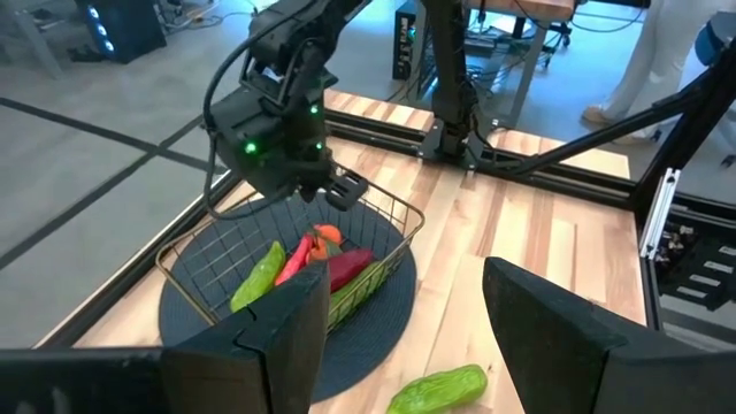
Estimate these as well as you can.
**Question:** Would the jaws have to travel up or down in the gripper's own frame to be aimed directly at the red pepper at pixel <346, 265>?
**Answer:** Down.

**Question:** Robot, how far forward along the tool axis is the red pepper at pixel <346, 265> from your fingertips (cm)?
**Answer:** Roughly 38.1cm.

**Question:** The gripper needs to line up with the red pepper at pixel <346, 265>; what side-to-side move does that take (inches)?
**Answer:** Left by 1.9in.

